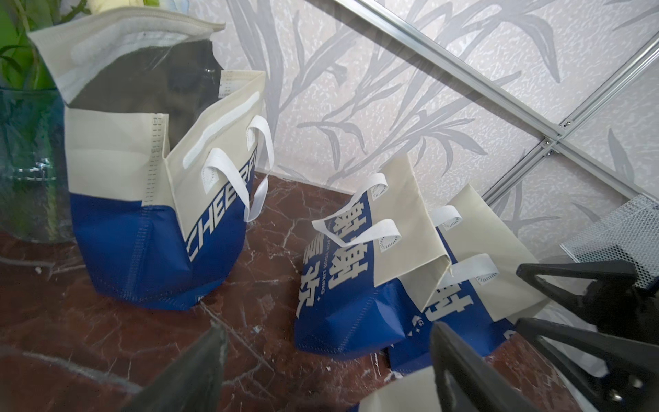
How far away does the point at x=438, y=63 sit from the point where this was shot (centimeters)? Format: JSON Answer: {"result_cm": 49.6}
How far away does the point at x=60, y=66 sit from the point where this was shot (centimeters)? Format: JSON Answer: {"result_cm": 12.7}
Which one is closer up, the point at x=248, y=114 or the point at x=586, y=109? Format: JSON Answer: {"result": "point at x=248, y=114"}
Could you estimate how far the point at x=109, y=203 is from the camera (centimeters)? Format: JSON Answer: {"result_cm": 19.6}
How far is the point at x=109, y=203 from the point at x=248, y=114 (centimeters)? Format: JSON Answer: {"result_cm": 15.1}
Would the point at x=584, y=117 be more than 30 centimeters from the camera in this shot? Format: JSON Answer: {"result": true}
